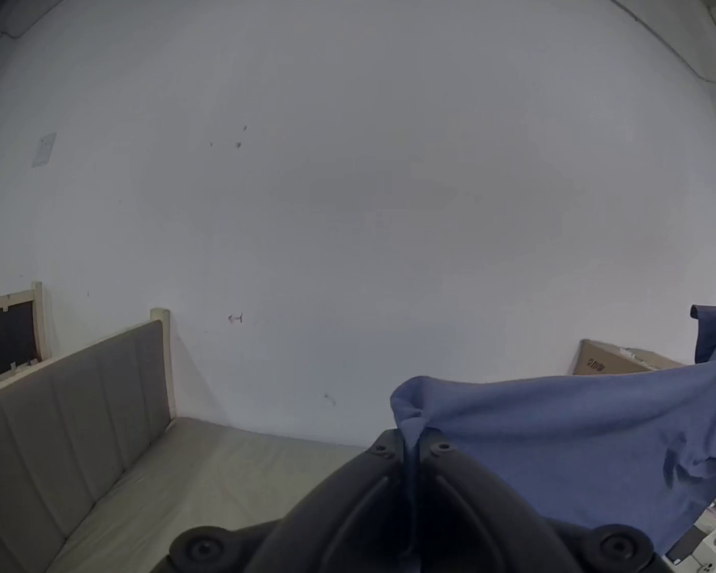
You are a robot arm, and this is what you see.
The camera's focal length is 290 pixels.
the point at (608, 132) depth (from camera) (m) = 0.79
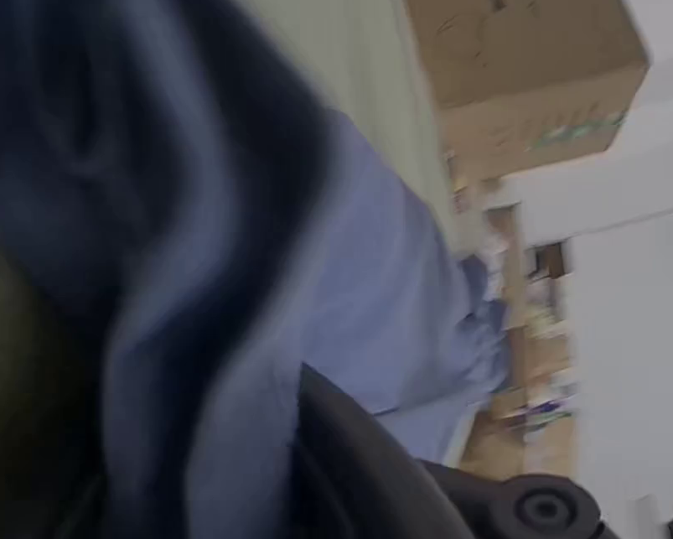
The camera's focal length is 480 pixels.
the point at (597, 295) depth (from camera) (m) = 2.96
